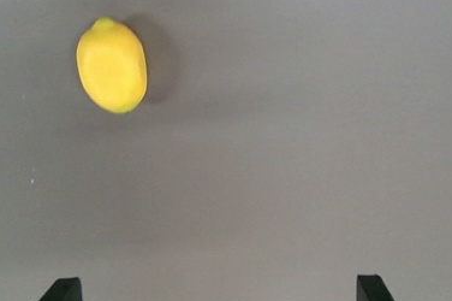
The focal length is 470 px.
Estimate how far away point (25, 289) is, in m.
0.567
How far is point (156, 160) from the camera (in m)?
0.515
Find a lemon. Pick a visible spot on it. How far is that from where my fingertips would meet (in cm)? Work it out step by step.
Where the fingertips would meet: pixel (220, 284), depth ≈ 16.4 cm
Lemon: pixel (109, 52), depth ≈ 42.1 cm
Ahead = object depth − fingertip depth = 42.1 − 16.4 = 25.7 cm
Right of the fingertips ≈ -11.7 cm
Down from the fingertips ≈ -11.6 cm
Distance = √(ahead² + right² + down²) = √(25.7² + (-11.7)² + (-11.6)²) = 30.5 cm
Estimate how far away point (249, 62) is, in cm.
48.0
